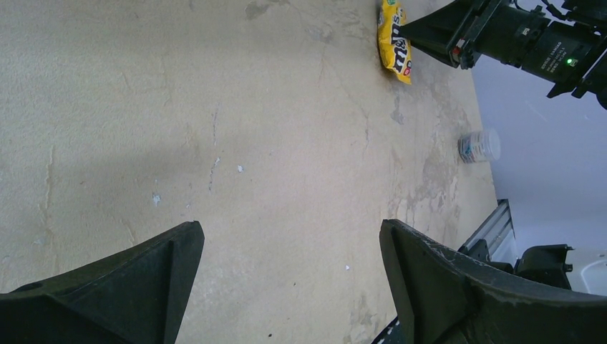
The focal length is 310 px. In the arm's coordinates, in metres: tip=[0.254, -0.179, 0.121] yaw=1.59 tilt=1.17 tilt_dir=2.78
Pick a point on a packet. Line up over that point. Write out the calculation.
Packet: at (395, 44)
Going straight down, the gripper lands at: (198, 230)
Error right in the picture ≈ 0.239 m
Error up in the picture ≈ 0.249 m
Picture right, in the arm's axes = (cos(yaw), sin(yaw)) = (cos(1.59), sin(1.59)) = (-0.019, 1.000)
Picture up, in the arm's axes = (-sin(yaw), cos(yaw)) = (-1.000, -0.019)
Move = error right × picture right + error up × picture up = 0.239 × (-0.019, 1.000) + 0.249 × (-1.000, -0.019) = (-0.254, 0.234) m
New position = tip + move = (0.254, -0.179) + (-0.254, 0.234) = (0.000, 0.055) m
Distance to move = √((-0.254)² + 0.234²) = 0.345 m
Lined up already (within 0.02 m)? 0.345 ≥ 0.02, so no
